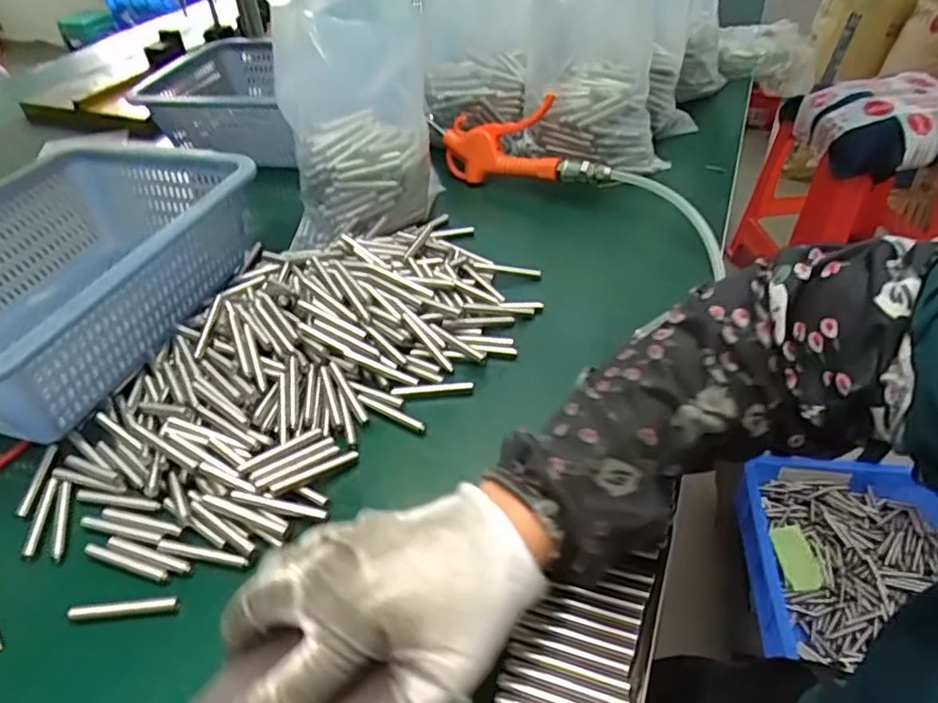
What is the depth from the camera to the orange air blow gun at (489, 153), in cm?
65.4
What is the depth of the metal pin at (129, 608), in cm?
33.5
